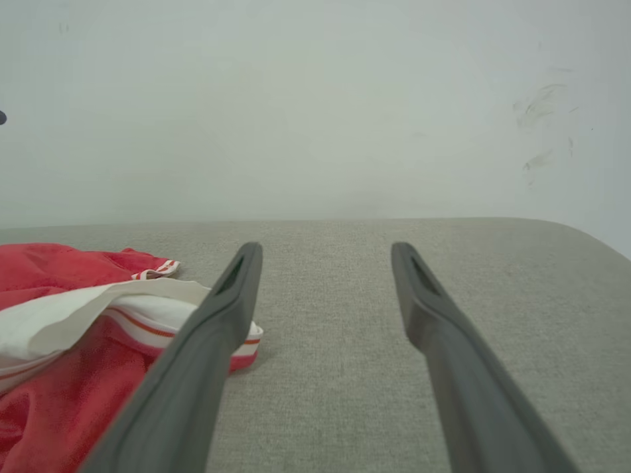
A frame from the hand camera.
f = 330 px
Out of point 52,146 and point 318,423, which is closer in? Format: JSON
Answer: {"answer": "point 318,423"}
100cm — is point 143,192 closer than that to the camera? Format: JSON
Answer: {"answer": true}
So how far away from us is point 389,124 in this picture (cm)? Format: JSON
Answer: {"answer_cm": 52.8}
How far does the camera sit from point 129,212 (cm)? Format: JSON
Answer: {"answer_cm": 62.8}
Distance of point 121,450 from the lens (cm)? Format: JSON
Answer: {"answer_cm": 5.2}
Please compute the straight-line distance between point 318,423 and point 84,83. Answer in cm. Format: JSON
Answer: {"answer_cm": 61.5}
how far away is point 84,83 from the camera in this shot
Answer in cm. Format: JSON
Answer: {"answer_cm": 51.8}
